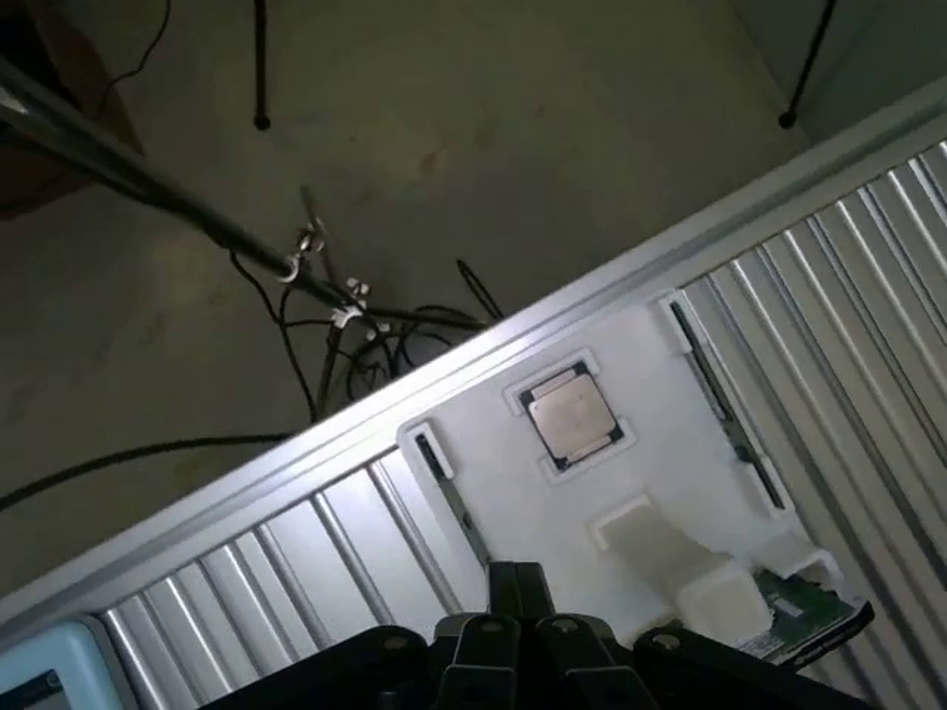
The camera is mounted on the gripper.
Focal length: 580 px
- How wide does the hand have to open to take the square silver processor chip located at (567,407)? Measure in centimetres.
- 4.3 centimetres
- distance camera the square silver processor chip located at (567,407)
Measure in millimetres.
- 340 millimetres
